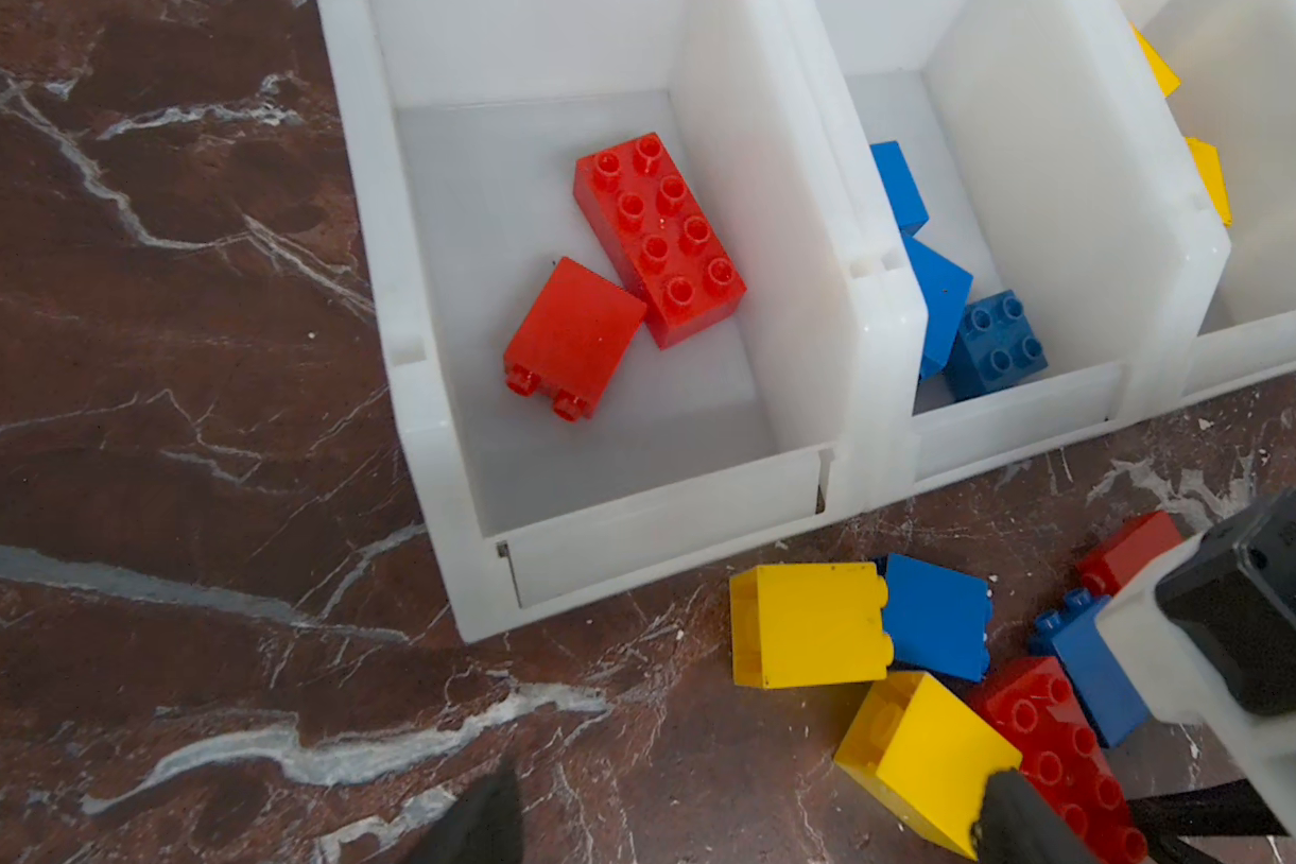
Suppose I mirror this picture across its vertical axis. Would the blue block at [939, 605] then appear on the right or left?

left

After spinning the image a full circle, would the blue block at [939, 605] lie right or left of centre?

right

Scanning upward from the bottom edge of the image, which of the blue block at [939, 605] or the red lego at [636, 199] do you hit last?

the red lego

